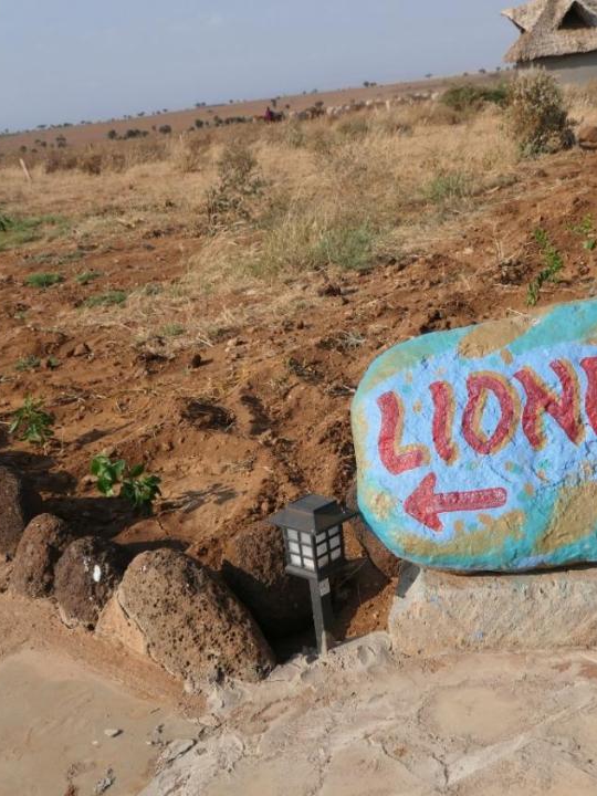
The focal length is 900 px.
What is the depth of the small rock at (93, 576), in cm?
312.3
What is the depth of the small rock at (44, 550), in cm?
332.2
